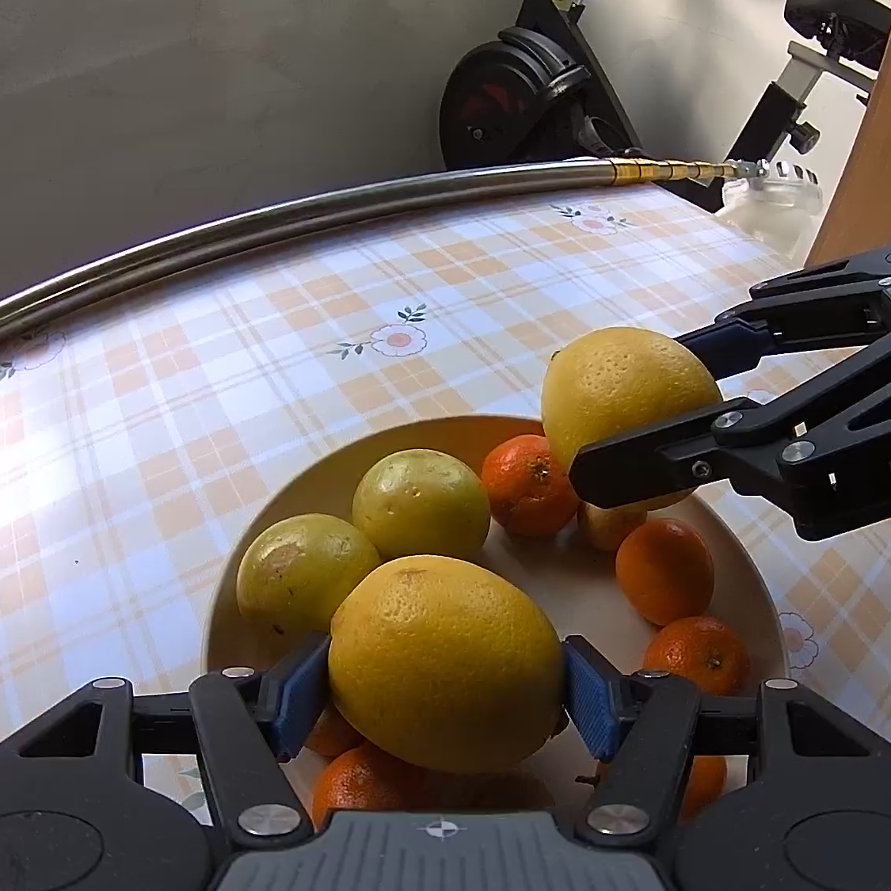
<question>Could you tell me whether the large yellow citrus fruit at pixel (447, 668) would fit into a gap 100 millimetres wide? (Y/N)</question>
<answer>Y</answer>
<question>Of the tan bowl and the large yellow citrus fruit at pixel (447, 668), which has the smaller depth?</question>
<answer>large yellow citrus fruit</answer>
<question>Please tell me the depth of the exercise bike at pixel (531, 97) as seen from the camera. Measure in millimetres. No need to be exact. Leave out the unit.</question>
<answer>1007</answer>
